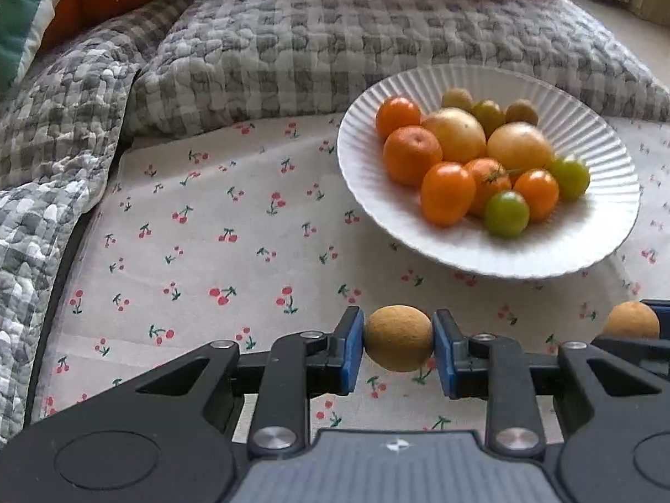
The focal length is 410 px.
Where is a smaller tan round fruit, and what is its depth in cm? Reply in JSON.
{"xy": [398, 333], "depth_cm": 14.0}
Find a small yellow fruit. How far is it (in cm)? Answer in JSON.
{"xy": [459, 135], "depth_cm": 26.9}
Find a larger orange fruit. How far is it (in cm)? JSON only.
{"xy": [410, 153], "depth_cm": 24.7}
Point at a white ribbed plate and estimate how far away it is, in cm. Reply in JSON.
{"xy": [585, 230], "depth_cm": 23.9}
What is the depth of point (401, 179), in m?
0.253
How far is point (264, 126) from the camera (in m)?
0.328
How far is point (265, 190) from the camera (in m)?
0.285
